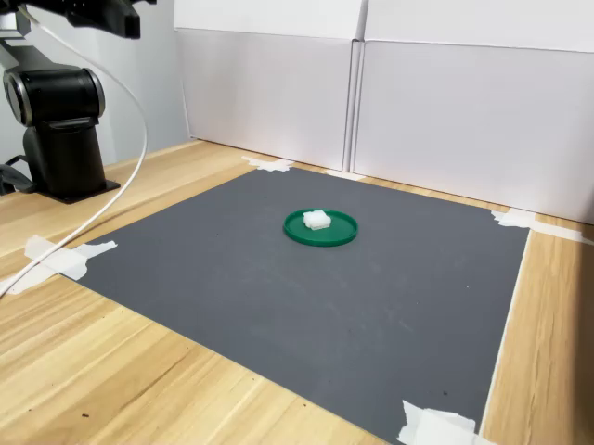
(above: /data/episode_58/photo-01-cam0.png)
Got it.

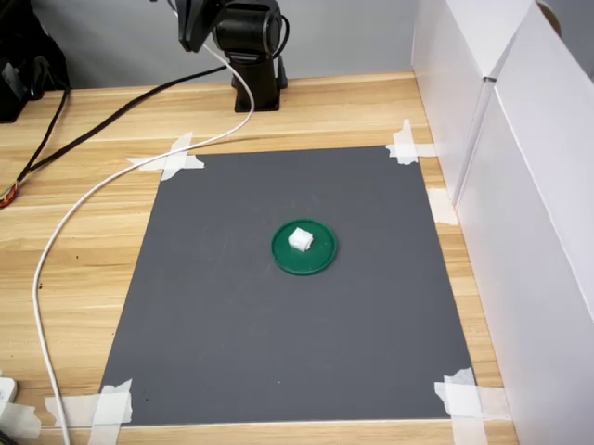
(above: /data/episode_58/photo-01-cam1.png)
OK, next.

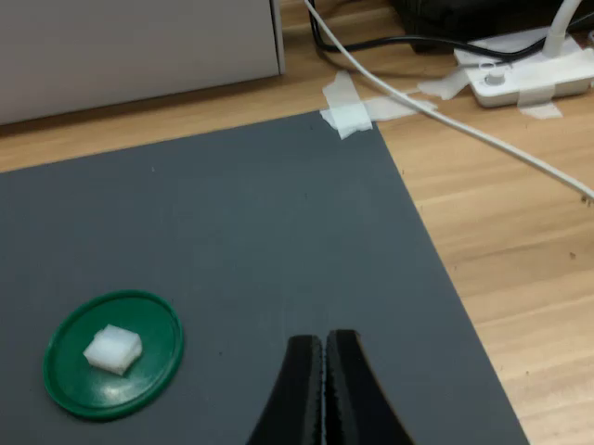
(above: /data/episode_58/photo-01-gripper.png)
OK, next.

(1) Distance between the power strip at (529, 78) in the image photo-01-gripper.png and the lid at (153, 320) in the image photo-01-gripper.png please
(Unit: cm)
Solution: Around 35.6 centimetres
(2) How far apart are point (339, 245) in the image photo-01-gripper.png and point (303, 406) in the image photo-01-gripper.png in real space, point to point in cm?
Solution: Around 26.0 centimetres
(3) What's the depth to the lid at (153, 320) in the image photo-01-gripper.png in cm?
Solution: Around 36.0 centimetres
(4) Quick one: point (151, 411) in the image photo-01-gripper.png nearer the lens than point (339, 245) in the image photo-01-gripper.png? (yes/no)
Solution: Yes
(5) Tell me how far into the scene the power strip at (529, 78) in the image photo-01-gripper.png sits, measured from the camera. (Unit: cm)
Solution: Around 47.2 centimetres
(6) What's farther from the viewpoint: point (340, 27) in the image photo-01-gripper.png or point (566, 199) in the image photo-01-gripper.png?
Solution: Point (340, 27) in the image photo-01-gripper.png
